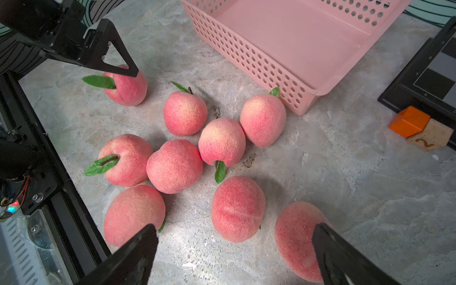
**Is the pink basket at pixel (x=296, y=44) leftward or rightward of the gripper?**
Right

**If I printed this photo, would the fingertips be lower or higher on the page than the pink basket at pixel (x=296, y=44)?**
Lower

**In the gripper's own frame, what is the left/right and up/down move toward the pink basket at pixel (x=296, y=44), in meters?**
0.138 m to the right / 0.109 m up

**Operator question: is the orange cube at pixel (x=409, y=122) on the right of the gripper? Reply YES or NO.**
YES

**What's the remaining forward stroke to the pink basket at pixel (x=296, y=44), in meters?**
0.331 m

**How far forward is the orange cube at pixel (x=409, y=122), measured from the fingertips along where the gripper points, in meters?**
0.168 m

